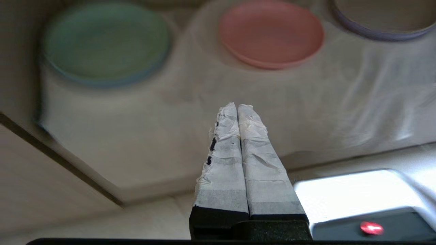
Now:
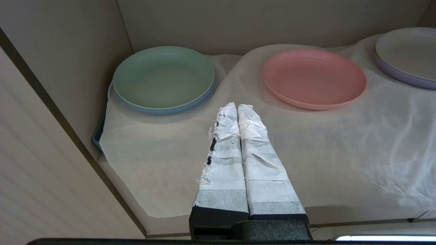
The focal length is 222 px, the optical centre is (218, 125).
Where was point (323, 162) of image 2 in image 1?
[284, 118]
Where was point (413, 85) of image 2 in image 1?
[365, 37]
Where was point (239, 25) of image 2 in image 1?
out of view
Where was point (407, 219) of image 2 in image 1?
[354, 157]
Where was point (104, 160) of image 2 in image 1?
[54, 142]
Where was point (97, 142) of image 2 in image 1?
[39, 123]
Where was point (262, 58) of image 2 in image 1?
[219, 12]
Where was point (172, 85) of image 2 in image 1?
[120, 49]
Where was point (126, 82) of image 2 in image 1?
[62, 48]
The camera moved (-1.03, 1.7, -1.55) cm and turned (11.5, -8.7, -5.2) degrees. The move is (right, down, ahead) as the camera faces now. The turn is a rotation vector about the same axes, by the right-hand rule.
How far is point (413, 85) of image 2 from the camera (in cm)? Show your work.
In image 1: (365, 37)
Lens distortion: small
With the camera's turn undone = (365, 37) rotated by (-11.5, 8.7, 5.2) degrees = (415, 94)
Shift in y = 94 - 85 = 9 px, too small to triangulate
Depth by eye ~ 41.4 cm
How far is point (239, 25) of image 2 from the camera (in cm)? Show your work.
In image 1: out of view, so can't triangulate
Depth by eye ~ 58.8 cm
